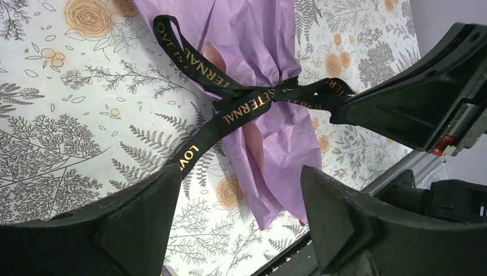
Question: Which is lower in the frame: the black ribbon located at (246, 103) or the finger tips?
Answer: The finger tips

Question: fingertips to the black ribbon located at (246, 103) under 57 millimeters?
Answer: No

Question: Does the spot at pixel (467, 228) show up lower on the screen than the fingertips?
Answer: Yes

